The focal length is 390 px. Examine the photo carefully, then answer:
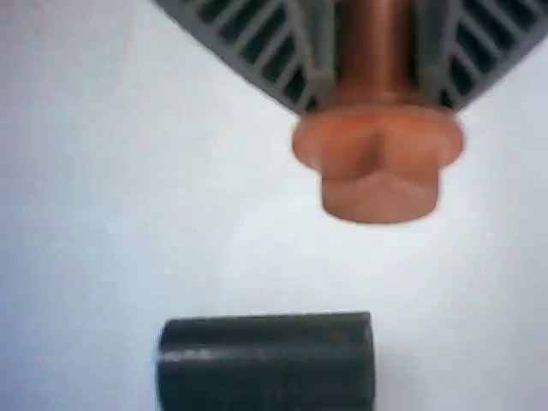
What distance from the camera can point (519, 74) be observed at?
16.6cm

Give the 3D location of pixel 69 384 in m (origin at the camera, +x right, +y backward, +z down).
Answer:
(-0.109, -0.207, 0.096)

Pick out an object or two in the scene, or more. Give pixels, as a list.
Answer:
- black sleeve (266, 360)
- copper bolt (377, 162)

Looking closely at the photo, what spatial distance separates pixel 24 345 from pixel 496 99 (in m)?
0.26

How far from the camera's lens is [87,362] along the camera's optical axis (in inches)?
8.01

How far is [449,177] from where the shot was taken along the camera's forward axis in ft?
0.58

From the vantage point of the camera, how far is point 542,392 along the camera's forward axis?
212 mm

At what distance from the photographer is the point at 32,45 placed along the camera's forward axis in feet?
0.52

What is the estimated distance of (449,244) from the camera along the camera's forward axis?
0.613 ft

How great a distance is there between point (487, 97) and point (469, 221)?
0.06 metres

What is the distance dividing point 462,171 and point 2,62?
203 mm

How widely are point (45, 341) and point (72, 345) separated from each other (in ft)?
0.04

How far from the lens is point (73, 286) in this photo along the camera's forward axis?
191 millimetres

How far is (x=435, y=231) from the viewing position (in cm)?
18.5

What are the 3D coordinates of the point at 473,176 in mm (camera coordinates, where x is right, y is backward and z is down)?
(92, -178, -13)
